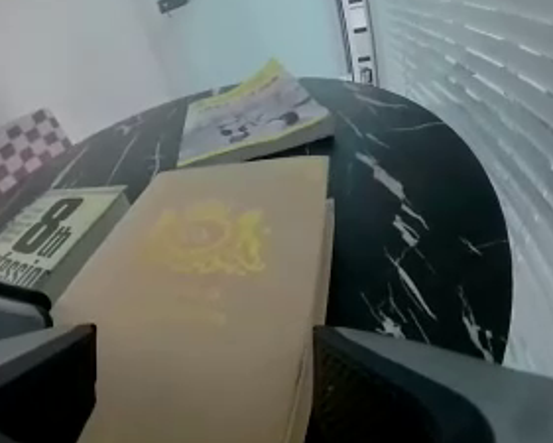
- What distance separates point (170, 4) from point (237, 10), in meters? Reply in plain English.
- Measured in 3D, the distance from point (170, 4) to point (237, 10) is 0.358 m.
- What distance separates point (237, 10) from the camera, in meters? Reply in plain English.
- The camera is separated from point (237, 10) by 1.267 m.
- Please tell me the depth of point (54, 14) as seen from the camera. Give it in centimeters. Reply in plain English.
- Point (54, 14) lies at roughly 126.1 cm from the camera.
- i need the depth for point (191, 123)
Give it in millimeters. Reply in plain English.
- Relative to the camera, point (191, 123) sits at a depth of 422 mm.
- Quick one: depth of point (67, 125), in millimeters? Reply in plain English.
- Looking through the camera, point (67, 125) is about 1839 mm away.
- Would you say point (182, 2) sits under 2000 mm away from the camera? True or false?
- true
